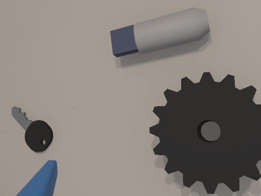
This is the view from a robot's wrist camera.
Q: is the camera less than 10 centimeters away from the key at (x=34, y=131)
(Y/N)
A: N
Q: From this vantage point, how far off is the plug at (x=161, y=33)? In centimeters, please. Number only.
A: 15.3
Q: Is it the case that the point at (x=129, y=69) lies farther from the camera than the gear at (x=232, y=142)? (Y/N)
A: Y
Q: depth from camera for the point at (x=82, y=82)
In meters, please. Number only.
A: 0.182
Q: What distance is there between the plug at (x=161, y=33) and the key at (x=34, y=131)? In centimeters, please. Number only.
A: 10.5
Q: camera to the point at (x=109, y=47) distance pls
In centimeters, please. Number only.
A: 17.9
